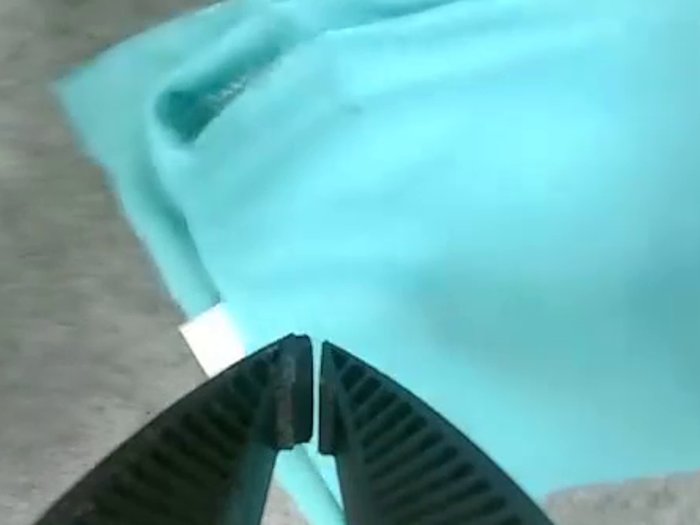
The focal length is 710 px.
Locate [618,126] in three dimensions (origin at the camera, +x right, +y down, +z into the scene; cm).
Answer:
(6.8, -3.5, 18.2)

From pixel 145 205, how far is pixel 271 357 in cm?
8.4

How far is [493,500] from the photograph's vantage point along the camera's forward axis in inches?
3.60

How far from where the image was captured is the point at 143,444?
0.324 feet

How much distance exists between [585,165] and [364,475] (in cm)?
11.8

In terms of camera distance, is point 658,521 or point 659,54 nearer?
point 659,54

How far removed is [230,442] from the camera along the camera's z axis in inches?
4.04

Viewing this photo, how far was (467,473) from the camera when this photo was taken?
0.096m

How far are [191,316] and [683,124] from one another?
14.2 cm

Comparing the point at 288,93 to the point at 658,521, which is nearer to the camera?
the point at 288,93

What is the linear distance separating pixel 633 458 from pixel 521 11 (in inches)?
5.25

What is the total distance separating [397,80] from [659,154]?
0.233 ft

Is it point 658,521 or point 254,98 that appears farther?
point 658,521

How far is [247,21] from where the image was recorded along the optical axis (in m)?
0.169

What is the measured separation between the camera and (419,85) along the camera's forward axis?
6.89 inches

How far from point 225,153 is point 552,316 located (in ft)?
0.319

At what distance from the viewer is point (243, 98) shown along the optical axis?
0.177m

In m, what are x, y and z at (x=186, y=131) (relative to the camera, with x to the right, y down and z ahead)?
(-0.042, -0.034, 0.181)

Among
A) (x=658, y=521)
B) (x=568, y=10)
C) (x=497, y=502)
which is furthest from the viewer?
(x=658, y=521)

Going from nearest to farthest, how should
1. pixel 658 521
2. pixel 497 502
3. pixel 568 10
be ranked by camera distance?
pixel 497 502 < pixel 568 10 < pixel 658 521

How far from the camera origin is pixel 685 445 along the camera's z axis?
0.708 ft

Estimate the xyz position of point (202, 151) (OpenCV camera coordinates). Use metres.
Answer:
(-0.038, -0.028, 0.182)

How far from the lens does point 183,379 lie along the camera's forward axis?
8.42 inches
